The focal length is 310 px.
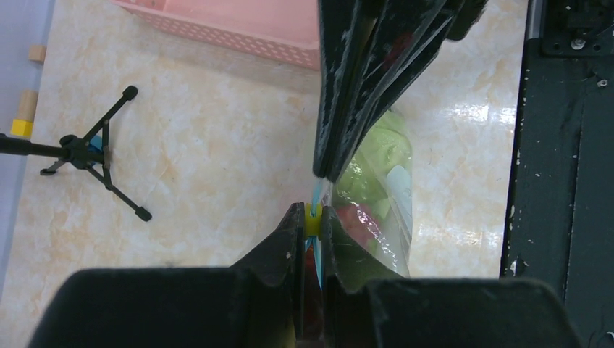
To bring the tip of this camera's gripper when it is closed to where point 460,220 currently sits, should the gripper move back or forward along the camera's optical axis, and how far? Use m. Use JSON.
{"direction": "forward", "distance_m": 0.228}

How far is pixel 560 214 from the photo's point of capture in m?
0.355

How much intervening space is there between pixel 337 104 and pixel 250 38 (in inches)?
12.00

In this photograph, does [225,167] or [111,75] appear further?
[111,75]

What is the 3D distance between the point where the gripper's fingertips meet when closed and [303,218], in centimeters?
2.0

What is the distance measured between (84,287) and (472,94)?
16.97 inches

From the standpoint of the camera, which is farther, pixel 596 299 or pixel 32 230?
pixel 32 230

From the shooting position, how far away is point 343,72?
4.05 inches

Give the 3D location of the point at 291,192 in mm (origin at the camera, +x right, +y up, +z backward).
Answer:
(-27, -24, -417)

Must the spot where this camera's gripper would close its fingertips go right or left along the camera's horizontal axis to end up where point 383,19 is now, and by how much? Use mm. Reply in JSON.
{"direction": "right", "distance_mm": 21}

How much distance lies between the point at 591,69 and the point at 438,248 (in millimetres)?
271

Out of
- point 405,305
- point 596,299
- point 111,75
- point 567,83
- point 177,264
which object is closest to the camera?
point 405,305

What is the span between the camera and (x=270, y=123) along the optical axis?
0.429 meters

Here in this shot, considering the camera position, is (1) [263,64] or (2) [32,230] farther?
(2) [32,230]

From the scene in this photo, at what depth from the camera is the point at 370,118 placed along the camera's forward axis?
134mm

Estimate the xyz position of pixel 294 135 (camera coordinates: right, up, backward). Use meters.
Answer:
(-0.024, 0.051, -0.421)

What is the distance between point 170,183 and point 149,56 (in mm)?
196

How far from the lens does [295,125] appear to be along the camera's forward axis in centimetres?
42.2

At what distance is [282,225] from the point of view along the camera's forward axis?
0.116 meters

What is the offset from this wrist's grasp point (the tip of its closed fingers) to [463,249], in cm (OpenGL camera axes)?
(18.3, -7.2, -22.5)

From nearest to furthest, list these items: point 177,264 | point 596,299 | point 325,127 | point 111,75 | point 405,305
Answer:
1. point 405,305
2. point 325,127
3. point 596,299
4. point 177,264
5. point 111,75

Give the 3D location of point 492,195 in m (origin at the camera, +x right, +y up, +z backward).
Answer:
(0.217, -0.026, -0.373)

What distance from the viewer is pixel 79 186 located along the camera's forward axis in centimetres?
47.7

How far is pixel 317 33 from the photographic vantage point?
1.391 ft

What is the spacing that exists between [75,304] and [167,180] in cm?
45.7

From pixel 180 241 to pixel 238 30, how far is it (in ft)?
0.950

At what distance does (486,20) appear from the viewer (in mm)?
388
